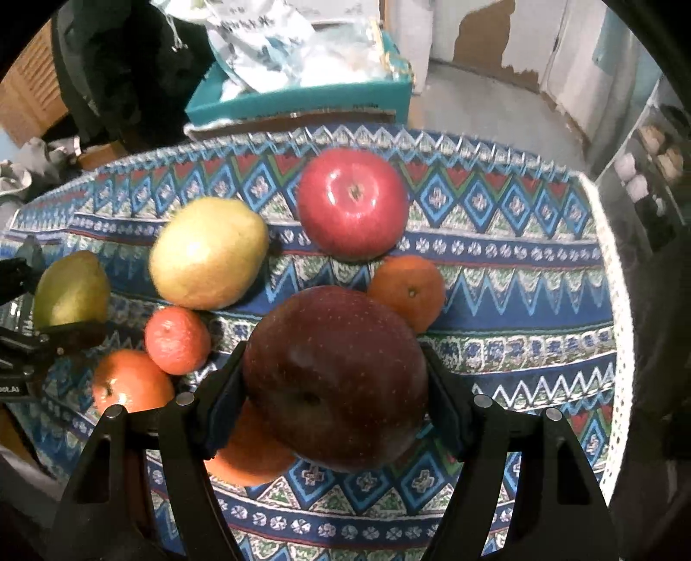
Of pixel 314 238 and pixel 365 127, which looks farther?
pixel 365 127

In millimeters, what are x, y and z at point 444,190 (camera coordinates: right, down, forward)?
(89, -72, 195)

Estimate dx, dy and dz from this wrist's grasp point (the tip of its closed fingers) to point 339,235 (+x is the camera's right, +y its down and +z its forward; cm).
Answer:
(0.2, -6.0, 1.7)

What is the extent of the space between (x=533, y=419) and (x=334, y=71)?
45.2 centimetres

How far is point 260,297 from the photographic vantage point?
0.608ft

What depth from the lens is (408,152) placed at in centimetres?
19.9

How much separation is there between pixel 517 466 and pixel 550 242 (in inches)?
7.01

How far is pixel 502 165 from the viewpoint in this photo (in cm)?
18.7

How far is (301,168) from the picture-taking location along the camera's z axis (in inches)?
8.05

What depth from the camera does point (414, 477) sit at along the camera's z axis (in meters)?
0.128

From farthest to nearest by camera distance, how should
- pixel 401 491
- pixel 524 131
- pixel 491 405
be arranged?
pixel 524 131, pixel 401 491, pixel 491 405

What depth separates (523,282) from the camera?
0.166 meters

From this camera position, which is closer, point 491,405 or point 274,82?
point 491,405

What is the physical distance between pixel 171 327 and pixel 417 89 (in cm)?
111.2

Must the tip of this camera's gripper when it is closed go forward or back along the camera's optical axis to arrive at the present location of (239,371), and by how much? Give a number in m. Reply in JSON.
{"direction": "back", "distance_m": 0.038}

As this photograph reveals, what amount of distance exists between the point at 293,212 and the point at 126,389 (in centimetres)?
17.5

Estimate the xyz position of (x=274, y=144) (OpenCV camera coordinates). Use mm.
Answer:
(-51, -115, 203)

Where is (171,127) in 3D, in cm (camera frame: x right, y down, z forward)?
(-46.4, -43.4, 56.4)

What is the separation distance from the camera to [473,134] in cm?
74.1

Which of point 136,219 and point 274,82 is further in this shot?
point 274,82

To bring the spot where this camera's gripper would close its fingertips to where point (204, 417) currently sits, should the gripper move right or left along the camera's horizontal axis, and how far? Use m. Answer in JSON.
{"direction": "left", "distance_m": 0.040}

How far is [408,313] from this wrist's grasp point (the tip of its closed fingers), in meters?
0.043

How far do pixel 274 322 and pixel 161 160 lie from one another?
253 mm

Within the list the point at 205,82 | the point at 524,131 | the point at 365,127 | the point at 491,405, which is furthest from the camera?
the point at 524,131

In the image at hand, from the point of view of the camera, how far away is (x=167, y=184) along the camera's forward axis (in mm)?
215

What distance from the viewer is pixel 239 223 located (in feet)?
0.481

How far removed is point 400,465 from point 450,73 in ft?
4.952
